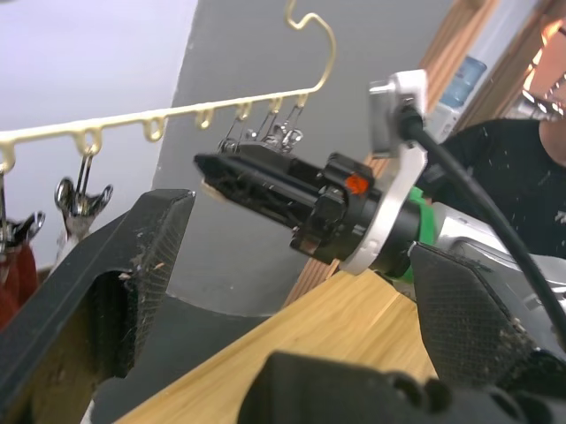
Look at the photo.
The spot at 260,184 lies at roughly 18.5 centimeters from the camera.
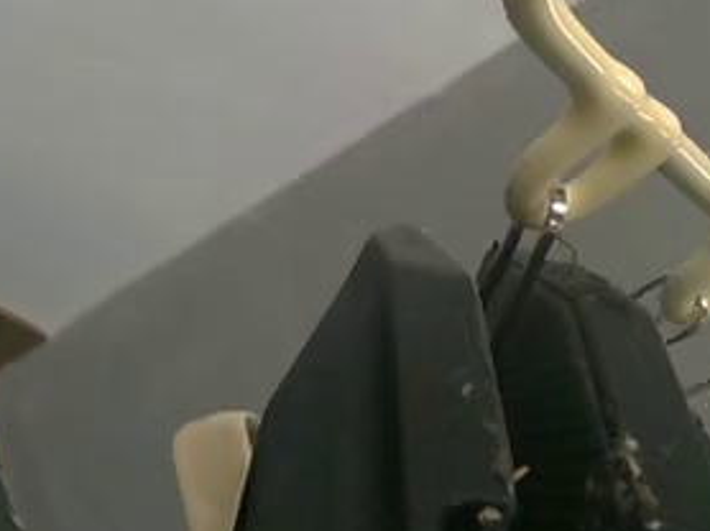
The spot at 305,88 lies at roughly 82.0 centimeters from the camera.
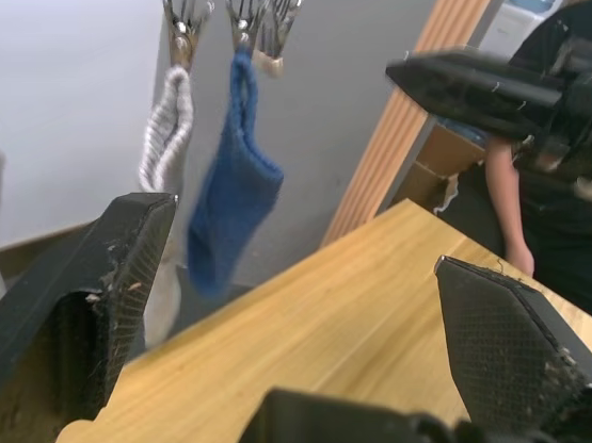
The spot at 511,196 lies at roughly 89.2 centimeters from the camera.
